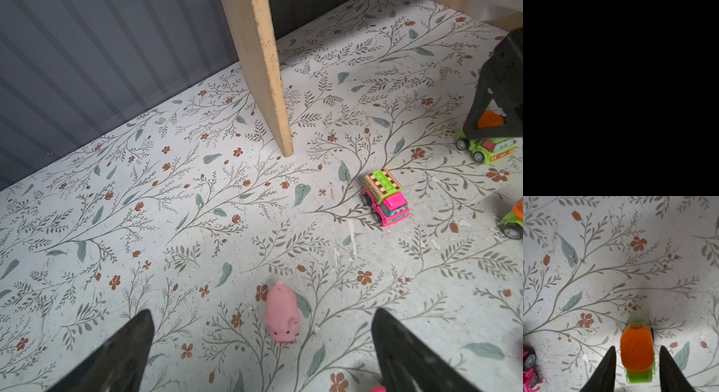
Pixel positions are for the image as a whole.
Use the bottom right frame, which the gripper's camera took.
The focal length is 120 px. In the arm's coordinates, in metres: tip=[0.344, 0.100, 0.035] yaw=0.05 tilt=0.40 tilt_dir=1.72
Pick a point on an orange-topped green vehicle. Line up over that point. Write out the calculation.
Orange-topped green vehicle: at (637, 350)
Going straight down, the gripper lands at: (636, 351)
Error right in the picture ≈ 0.001 m
Error up in the picture ≈ 0.008 m
Picture right, in the arm's axes = (cos(yaw), sin(yaw)) = (cos(0.05), sin(0.05)) = (0.999, 0.050)
Picture up, in the arm's axes = (-sin(yaw), cos(yaw)) = (-0.050, 0.999)
Move = error right × picture right + error up × picture up = 0.001 × (0.999, 0.050) + 0.008 × (-0.050, 0.999) = (0.001, 0.008) m
Goal = tip + move = (0.344, 0.100) + (0.001, 0.008) = (0.345, 0.108) m
Distance to move = √(0.001² + 0.008²) = 0.008 m
Lined up before the move (within 0.02 m)? 0.008 < 0.02, so yes
